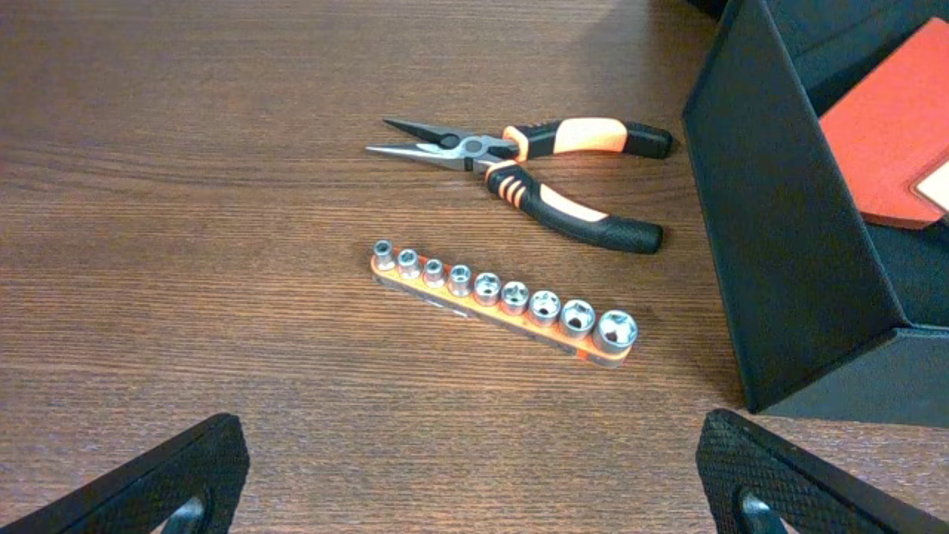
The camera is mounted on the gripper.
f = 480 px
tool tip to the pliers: 19.2 centimeters
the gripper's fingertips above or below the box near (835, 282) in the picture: Below
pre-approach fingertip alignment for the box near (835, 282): Right: 10.7 centimeters, then up: 0.6 centimeters
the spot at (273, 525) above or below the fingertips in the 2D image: Below
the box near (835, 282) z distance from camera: 14.1 centimeters
